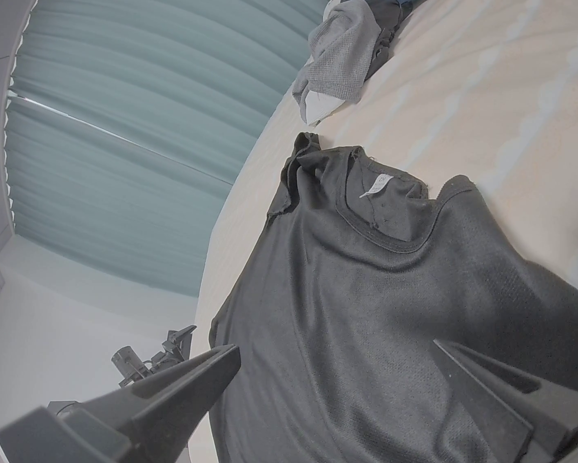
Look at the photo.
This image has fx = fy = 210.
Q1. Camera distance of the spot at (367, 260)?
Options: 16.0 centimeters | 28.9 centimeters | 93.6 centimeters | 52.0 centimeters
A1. 16.0 centimeters

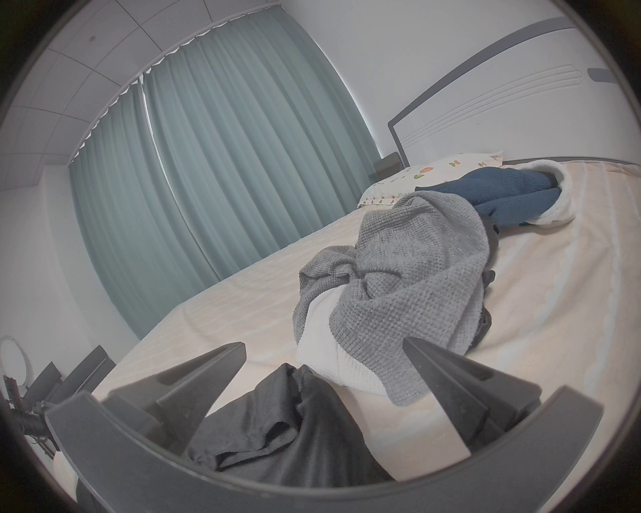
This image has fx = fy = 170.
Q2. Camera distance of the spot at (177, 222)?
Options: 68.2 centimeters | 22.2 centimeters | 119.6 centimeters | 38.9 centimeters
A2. 119.6 centimeters

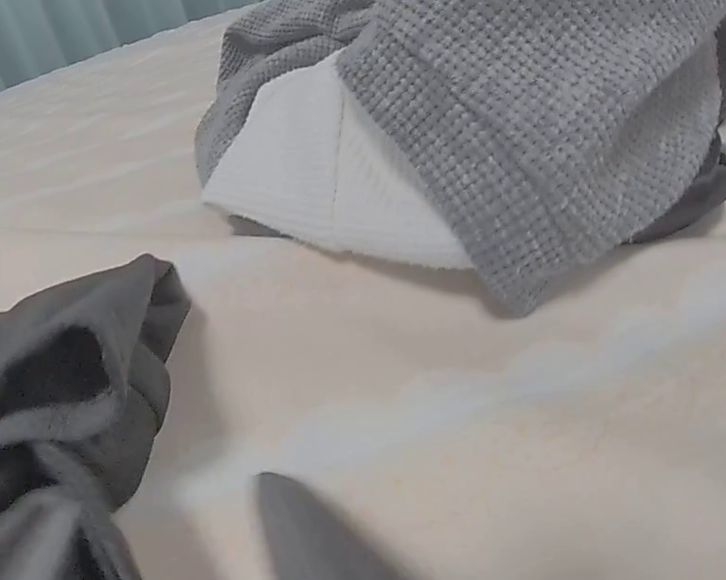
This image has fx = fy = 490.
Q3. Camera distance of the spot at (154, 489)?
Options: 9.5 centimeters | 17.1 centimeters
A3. 9.5 centimeters

